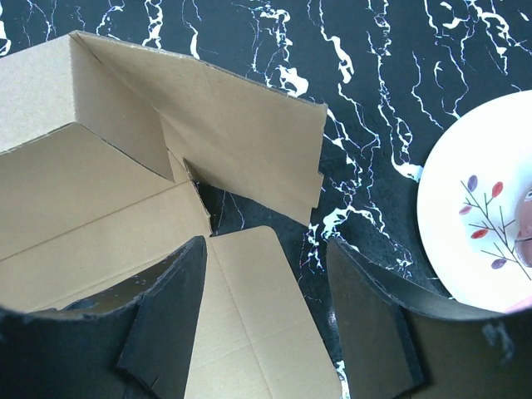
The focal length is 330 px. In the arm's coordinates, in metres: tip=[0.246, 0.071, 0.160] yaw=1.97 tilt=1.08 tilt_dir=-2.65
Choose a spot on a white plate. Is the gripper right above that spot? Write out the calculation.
White plate: at (481, 215)
Spot straight below the gripper: (295, 257)
Gap right in the image ≈ 0.156 m
Gap up in the image ≈ 0.031 m
Image right, in the arm's axes = (cos(yaw), sin(yaw)) = (cos(1.97), sin(1.97)) = (-0.389, 0.921)
Image up, in the arm's axes = (-sin(yaw), cos(yaw)) = (-0.921, -0.389)
Move = gap right × image right + gap up × image up = 0.156 × (-0.389, 0.921) + 0.031 × (-0.921, -0.389) = (-0.089, 0.132) m
Goal = tip + move = (0.246, 0.071) + (-0.089, 0.132) = (0.157, 0.203) m
Distance to move = √((-0.089)² + 0.132²) = 0.159 m
Lined up (within 0.02 m)? 0.159 ≥ 0.02, so no
